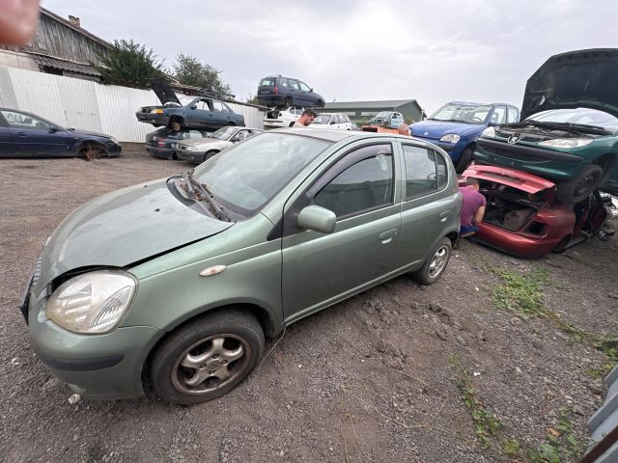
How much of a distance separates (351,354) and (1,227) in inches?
187

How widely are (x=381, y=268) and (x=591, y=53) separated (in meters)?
5.57

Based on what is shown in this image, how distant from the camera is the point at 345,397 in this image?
1986 mm

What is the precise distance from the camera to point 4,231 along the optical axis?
367 cm

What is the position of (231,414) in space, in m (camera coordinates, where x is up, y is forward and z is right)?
(-1.15, 1.81, -0.49)

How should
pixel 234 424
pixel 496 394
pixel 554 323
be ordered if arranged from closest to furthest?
pixel 234 424 < pixel 496 394 < pixel 554 323

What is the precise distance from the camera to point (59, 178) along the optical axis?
6.39 metres

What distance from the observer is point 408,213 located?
2572mm

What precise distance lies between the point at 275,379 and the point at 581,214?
5.66 meters

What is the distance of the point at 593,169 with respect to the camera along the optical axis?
395 centimetres

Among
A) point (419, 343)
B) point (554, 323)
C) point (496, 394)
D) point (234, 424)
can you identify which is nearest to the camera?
point (234, 424)

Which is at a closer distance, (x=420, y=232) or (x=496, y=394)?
(x=496, y=394)

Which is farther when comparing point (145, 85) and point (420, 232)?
point (145, 85)

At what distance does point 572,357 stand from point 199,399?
10.4 feet

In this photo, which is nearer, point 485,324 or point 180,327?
point 180,327

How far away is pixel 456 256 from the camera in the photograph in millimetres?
4305

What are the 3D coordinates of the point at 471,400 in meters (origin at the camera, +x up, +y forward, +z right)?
(-1.22, 2.07, 1.17)

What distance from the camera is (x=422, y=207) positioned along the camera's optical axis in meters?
2.72

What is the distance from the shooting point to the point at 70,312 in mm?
1404

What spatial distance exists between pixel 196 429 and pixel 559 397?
2602 millimetres

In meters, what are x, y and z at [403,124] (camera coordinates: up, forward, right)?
(2.50, 6.78, 2.21)

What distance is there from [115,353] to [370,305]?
2.19 metres

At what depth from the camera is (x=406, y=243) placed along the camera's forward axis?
2.64 meters
